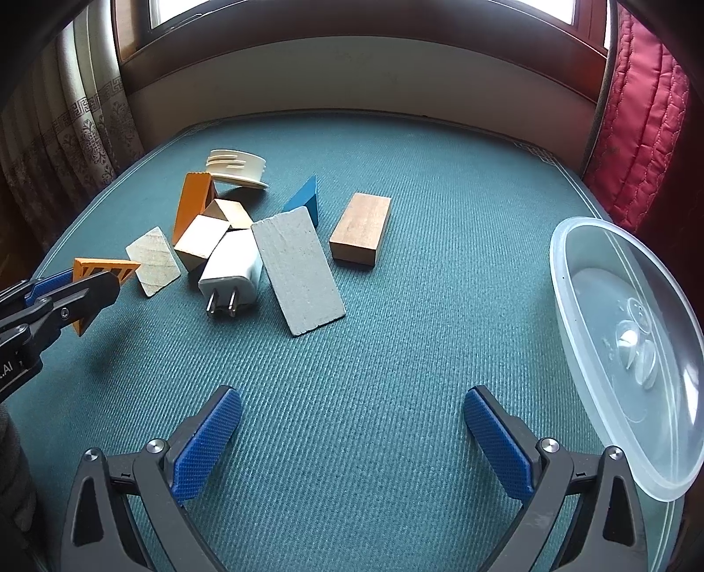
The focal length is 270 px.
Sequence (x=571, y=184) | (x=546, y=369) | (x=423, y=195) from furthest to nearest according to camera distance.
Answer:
1. (x=571, y=184)
2. (x=423, y=195)
3. (x=546, y=369)

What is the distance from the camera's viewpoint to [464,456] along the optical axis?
0.318ft

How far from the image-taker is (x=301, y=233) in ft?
0.420

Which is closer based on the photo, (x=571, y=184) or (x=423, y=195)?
(x=423, y=195)

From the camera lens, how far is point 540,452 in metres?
0.062

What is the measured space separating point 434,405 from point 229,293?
11.6cm

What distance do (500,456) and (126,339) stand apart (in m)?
0.207

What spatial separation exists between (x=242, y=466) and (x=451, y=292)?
0.456 ft

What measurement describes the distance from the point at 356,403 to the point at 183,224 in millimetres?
176

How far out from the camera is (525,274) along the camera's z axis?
0.158 meters

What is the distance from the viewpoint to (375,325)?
0.445 feet

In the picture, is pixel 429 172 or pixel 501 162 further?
pixel 501 162

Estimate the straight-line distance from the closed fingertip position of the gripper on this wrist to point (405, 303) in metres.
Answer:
0.050

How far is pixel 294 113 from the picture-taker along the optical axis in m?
0.377

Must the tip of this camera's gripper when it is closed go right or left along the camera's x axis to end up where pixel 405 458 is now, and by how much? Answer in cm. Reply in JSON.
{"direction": "right", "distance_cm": 2.0}

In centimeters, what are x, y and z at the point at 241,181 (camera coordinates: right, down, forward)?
(-8.4, -9.6, 17.6)

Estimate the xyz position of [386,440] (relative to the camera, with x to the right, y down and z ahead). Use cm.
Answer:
(1.4, 5.4, 10.3)

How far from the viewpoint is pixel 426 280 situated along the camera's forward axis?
153 millimetres

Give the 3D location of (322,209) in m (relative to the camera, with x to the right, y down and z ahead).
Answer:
(-0.023, -0.075, 0.195)

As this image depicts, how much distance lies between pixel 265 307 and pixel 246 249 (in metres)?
0.033

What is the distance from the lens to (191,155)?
0.298 metres

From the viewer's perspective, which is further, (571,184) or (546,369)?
(571,184)

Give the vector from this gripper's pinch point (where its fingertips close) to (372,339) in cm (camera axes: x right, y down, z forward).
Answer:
(0.8, -2.1, 0.2)

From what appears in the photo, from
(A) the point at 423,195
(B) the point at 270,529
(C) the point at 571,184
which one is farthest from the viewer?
(C) the point at 571,184

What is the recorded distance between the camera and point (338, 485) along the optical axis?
0.301 feet

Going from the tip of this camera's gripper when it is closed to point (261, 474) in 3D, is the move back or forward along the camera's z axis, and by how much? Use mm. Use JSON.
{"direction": "back", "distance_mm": 36}

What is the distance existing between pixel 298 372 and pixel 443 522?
0.306 feet
